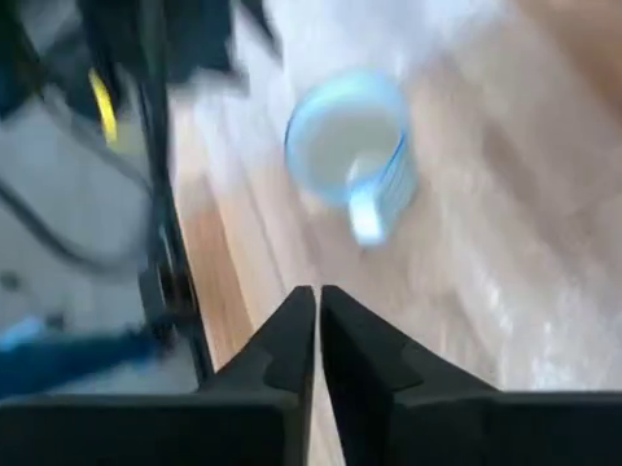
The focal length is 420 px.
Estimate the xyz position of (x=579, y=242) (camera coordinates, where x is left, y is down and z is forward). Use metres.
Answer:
(-0.185, 0.007, 0.302)

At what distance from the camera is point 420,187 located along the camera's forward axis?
1.162ft

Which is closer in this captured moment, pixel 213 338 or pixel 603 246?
pixel 603 246

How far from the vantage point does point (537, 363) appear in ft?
0.96

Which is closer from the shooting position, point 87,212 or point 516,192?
point 516,192

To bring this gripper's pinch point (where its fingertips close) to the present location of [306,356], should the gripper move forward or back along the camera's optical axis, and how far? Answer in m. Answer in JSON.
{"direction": "back", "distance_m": 0.042}

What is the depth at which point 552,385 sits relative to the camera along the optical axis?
0.28 m

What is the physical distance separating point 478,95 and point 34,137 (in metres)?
2.13

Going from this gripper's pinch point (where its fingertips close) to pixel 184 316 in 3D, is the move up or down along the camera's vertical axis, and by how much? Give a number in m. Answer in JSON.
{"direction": "down", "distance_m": 0.061}

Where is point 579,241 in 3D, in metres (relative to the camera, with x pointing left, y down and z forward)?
(-0.185, 0.006, 0.302)

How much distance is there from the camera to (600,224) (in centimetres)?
30.1

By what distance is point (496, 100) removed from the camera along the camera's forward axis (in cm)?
35.0

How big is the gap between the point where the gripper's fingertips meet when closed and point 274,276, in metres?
0.27

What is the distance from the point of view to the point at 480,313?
31.2cm

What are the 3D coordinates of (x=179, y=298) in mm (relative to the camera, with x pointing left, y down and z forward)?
(120, 59, 374)

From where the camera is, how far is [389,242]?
35.0 centimetres

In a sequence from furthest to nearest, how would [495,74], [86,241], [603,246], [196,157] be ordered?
[86,241]
[196,157]
[495,74]
[603,246]

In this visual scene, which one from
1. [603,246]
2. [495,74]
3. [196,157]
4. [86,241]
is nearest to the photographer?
[603,246]

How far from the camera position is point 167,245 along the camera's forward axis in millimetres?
424

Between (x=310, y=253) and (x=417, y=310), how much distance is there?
0.337ft

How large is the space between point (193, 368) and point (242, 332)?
0.200 ft

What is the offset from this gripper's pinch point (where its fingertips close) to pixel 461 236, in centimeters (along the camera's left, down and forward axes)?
(-11.3, -1.7, 22.2)

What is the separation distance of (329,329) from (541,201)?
285 mm

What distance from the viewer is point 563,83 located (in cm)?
33.5

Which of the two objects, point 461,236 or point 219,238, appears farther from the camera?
point 219,238

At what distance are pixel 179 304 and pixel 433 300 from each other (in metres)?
0.22

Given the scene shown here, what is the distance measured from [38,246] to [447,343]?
6.047 feet
